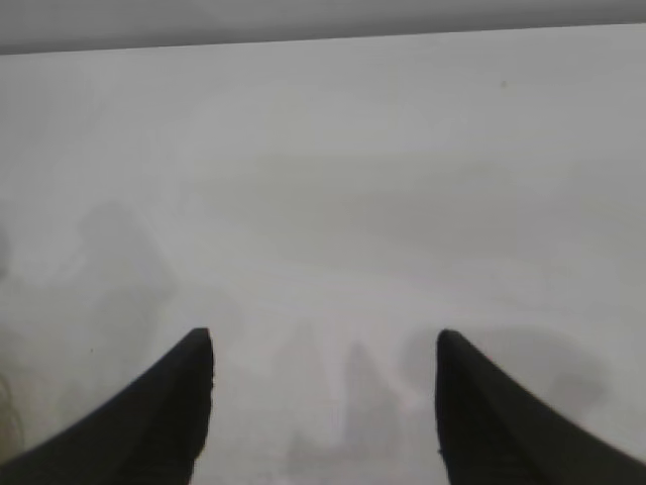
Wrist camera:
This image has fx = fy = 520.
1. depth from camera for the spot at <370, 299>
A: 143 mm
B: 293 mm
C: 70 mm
B
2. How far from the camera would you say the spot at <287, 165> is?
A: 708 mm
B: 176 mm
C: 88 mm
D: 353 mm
D
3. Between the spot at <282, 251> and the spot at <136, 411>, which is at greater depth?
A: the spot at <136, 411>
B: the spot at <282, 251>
B
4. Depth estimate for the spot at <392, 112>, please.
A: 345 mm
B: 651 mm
A
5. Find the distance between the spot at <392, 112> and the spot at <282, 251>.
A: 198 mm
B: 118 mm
B
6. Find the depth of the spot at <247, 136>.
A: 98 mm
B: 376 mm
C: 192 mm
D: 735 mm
B
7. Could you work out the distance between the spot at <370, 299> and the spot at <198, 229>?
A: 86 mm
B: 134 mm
B
